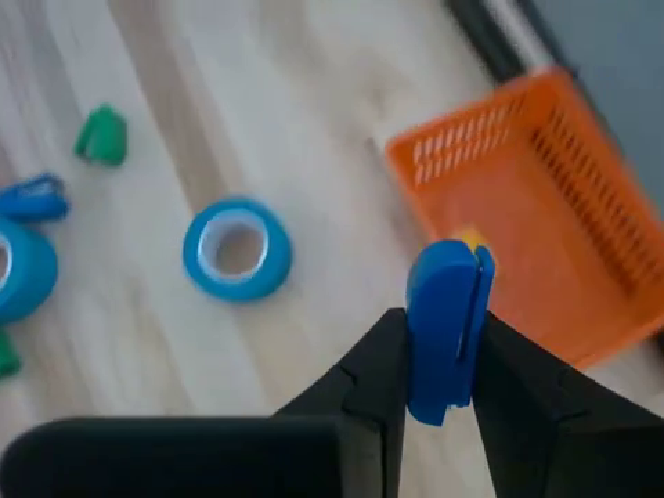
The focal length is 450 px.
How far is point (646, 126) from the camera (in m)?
1.025
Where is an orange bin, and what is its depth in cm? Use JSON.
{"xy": [560, 227], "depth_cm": 29.1}
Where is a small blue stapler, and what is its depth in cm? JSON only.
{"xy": [446, 328], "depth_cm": 9.2}
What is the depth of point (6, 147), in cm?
30.7
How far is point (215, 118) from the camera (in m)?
0.312
